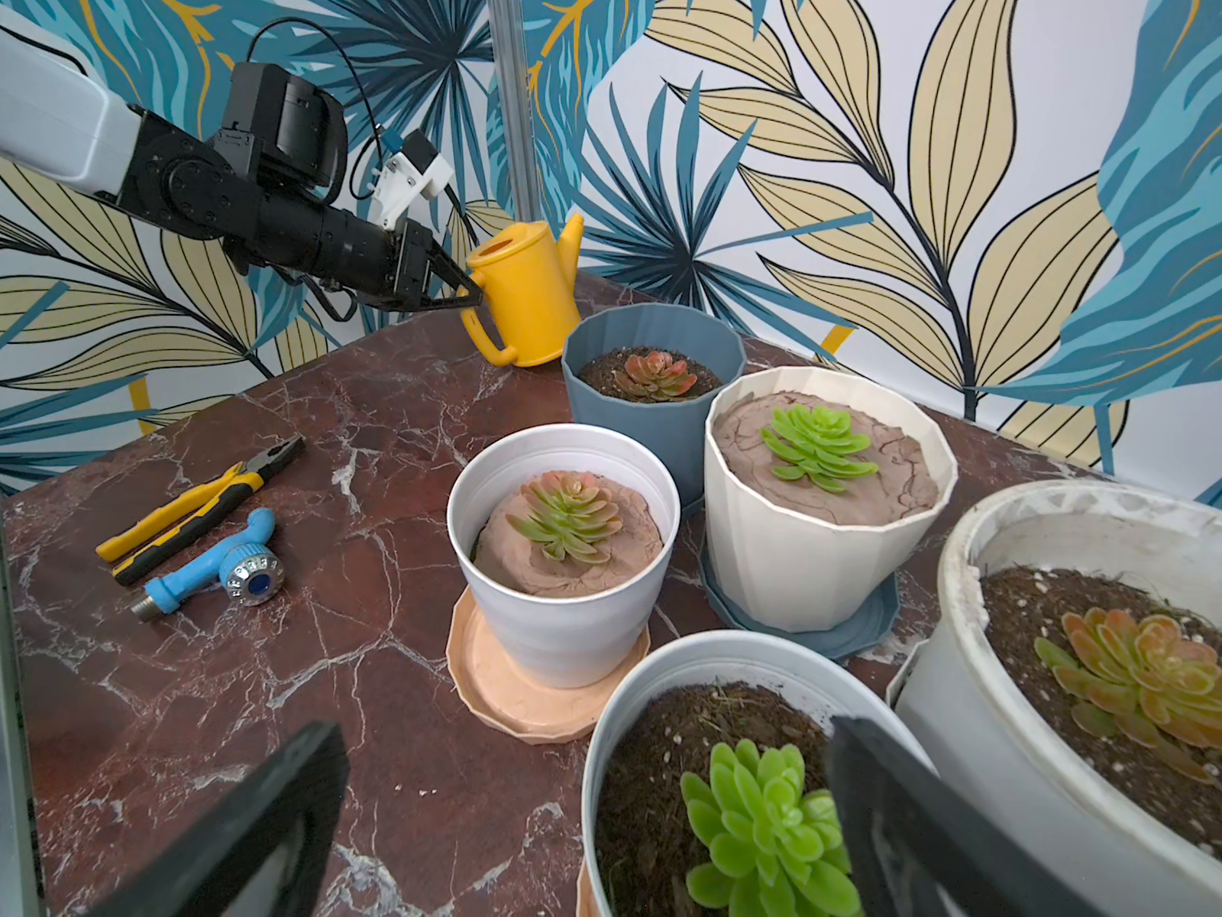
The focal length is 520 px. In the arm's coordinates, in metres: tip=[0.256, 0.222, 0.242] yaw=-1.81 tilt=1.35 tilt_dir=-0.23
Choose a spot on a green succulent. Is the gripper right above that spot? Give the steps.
Green succulent: at (765, 834)
Where the gripper would land: (599, 902)
Gap right in the picture ≈ 0.056 m
Gap up in the picture ≈ 0.017 m
Picture right, in the arm's axes = (cos(yaw), sin(yaw)) = (cos(-1.81), sin(-1.81)) = (-0.237, -0.972)
Picture up, in the arm's axes = (-sin(yaw), cos(yaw)) = (0.972, -0.237)
Move = gap right × picture right + gap up × picture up = 0.056 × (-0.237, -0.972) + 0.017 × (0.972, -0.237) = (0.003, -0.058) m
Target = tip + move = (0.256, 0.222) + (0.003, -0.058) = (0.259, 0.164) m
Distance to move = √(0.003² + (-0.058)²) = 0.058 m
Lined up (within 0.02 m)? 0.058 ≥ 0.02, so no
